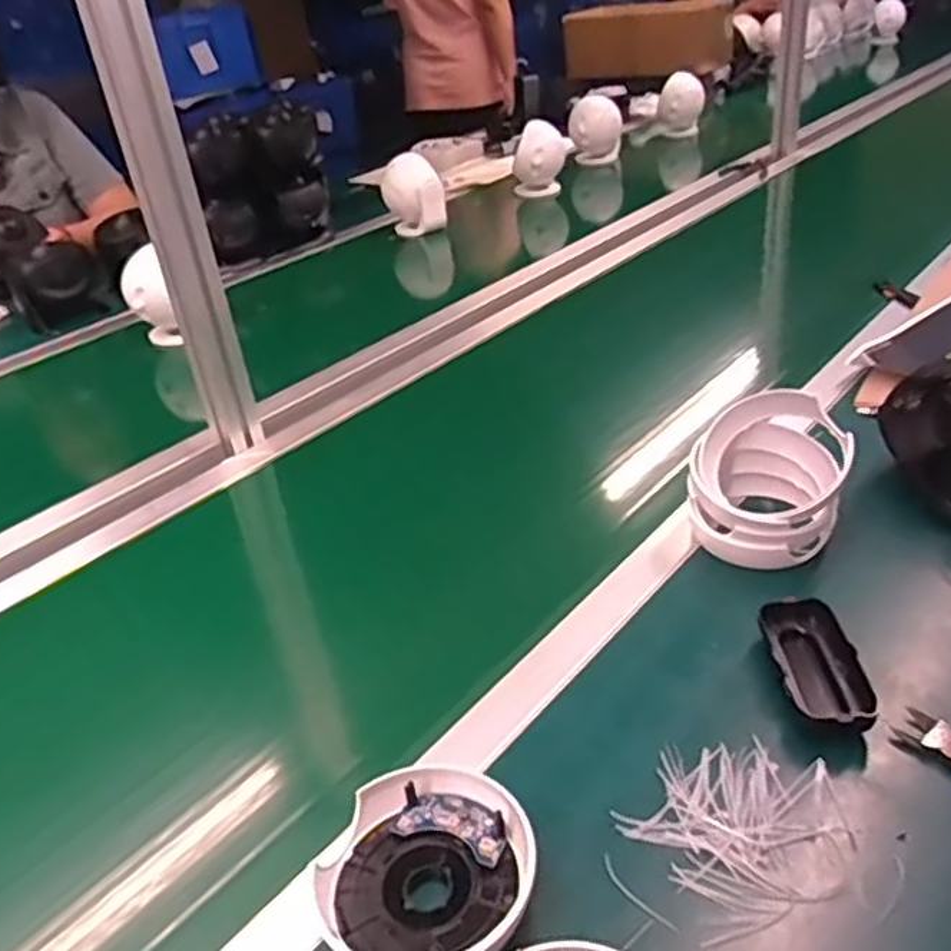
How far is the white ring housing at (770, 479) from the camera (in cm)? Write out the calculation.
Opposite edges: (772, 388), (772, 570)
Physical size ≈ 14.8 cm
Size in the image = 570 − 388 = 182 px
Focal length ≈ 850 px
Distance = focal length × physical size ÷ size in the image = 850 × 14.8 ÷ 182 = 69.1 cm
